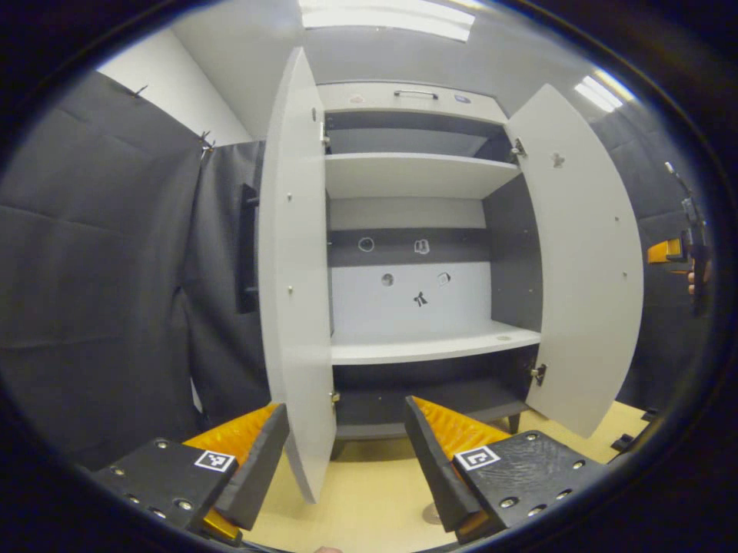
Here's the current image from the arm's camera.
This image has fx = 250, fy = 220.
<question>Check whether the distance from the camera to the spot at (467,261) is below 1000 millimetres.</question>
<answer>Yes.</answer>
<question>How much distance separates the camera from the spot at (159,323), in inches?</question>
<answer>25.6</answer>
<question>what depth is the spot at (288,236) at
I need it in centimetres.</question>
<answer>21.9</answer>
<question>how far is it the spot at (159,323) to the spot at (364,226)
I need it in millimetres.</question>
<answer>845</answer>
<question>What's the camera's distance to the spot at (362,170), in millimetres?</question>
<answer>525</answer>
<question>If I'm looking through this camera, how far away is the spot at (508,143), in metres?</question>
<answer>0.486</answer>
